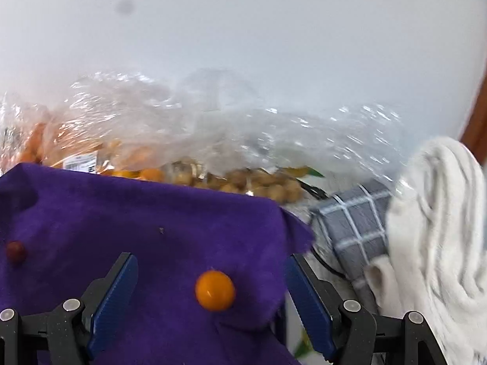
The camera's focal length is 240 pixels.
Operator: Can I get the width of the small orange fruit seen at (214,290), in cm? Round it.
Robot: Around 3 cm.
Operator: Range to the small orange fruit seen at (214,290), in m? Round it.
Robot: Around 0.18 m.
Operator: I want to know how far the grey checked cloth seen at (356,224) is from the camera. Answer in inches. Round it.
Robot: Around 9 in.
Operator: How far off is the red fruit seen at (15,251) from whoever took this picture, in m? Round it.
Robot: Around 0.18 m.
